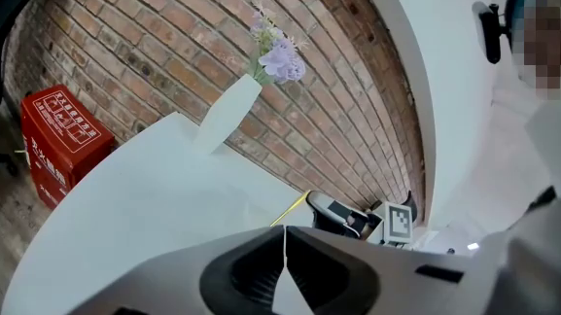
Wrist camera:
Distance of the white vase from the lens? Report lengths in centimeters. Round it.
Approximately 31 centimeters.
Teleop here, how wide is the white vase so I can set the jaws? Report lengths in centimeters. Round it.
My estimate is 7 centimeters.
